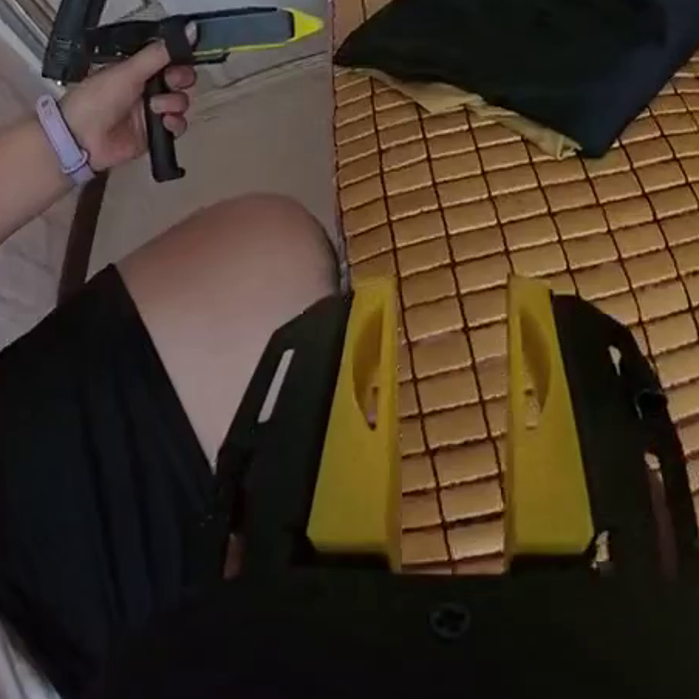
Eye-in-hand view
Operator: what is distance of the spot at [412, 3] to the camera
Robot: It's roughly 13.3 inches from the lens.
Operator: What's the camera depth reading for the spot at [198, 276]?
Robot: The spot at [198, 276] sits about 11.3 inches away.
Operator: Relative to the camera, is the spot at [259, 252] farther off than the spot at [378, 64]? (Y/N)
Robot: N
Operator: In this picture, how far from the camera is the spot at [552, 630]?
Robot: Estimated at 1.7 inches.
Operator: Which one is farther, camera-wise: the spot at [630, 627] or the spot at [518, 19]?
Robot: The spot at [518, 19] is farther.
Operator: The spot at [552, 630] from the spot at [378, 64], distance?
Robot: They're about 16.2 inches apart.
